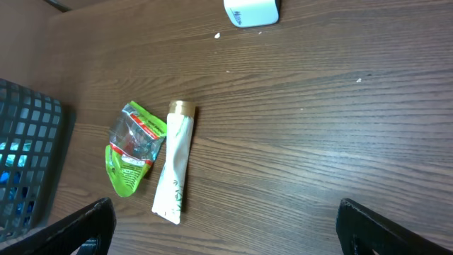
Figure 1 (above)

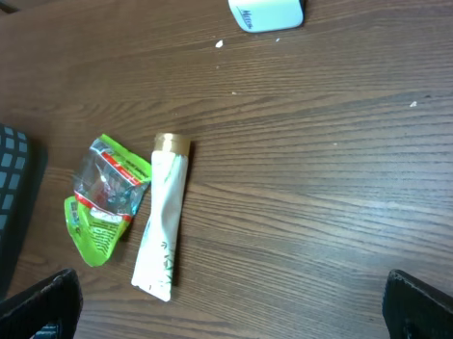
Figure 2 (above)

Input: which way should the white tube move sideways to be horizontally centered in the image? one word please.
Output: right
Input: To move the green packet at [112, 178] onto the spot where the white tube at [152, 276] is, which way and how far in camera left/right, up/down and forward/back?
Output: 74 millimetres right; 124 millimetres down; 58 millimetres back
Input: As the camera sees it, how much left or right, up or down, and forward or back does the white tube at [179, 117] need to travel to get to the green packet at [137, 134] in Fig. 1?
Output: 96 millimetres left; 31 millimetres down; 54 millimetres forward
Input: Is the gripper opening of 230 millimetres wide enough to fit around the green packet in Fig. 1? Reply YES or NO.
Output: YES
